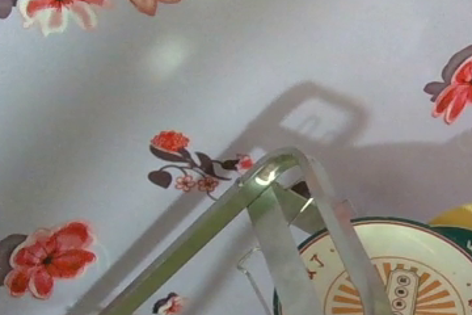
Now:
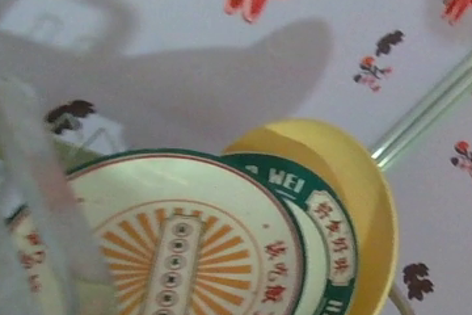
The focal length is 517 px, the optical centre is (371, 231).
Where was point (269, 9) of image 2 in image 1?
[464, 114]
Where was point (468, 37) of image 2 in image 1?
out of view
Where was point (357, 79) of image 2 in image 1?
out of view
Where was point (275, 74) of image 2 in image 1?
[460, 165]
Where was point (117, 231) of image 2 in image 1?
hidden
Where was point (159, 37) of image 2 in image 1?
[380, 133]
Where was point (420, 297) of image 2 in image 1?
out of view
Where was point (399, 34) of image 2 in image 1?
out of view
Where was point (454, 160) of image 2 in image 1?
out of view
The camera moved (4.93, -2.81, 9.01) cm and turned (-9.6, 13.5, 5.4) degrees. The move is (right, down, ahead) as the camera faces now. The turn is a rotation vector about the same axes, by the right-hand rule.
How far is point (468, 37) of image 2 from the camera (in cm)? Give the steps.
In image 1: out of view, so can't triangulate
Depth by eye ≈ 72.4 cm
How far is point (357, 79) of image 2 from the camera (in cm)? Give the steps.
In image 1: out of view, so can't triangulate
Depth by eye ≈ 65.5 cm
